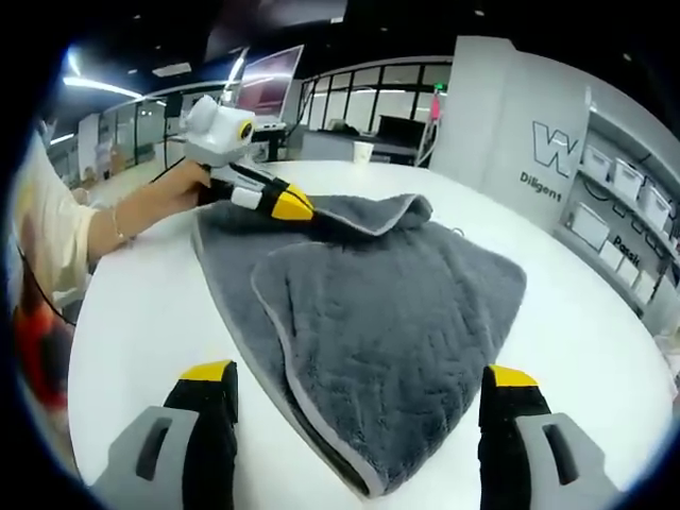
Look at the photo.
The depth of the towel at pixel column 383, row 319 is 18 cm.
The depth of the point at column 460, row 136 is 208 cm.
The depth of the point at column 439, row 123 is 216 cm.
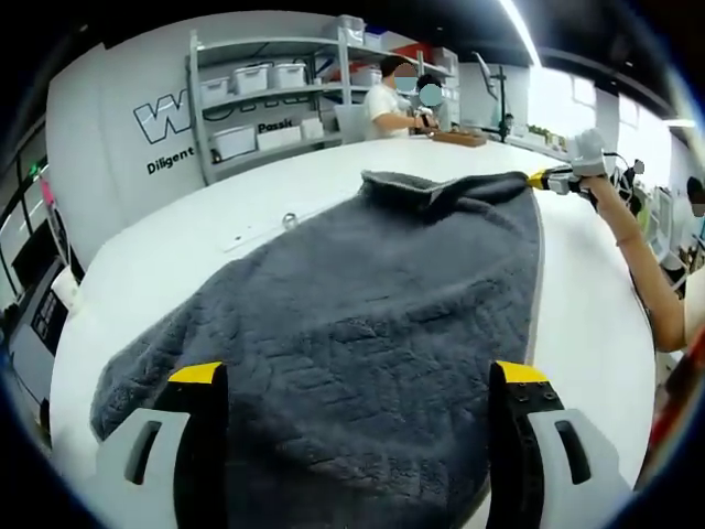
The depth of the shelving at pixel column 274, row 88 is 161 cm.
The depth of the white table at pixel column 165, row 254 is 32 cm.
The depth of the dark grey towel at pixel column 353, row 331 is 18 cm.
